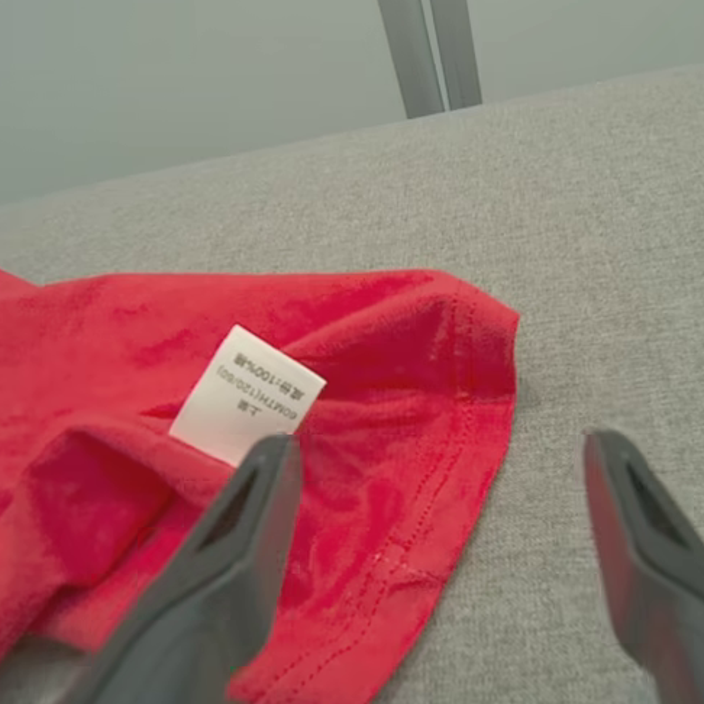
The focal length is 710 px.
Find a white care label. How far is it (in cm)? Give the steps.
Position in the image: (251, 397)
Opposite edges: (214, 457), (280, 352)
Size in the image = √((280 - 214)² + (457 - 352)²) = 124 px
Real size ≈ 3.0 cm
Distance from the camera = focal length · real size / size in the image = 710 · 3.0 / 124 = 17.2 cm
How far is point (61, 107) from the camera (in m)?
0.690
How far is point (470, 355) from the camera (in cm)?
18.9
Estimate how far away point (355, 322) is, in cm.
18.8
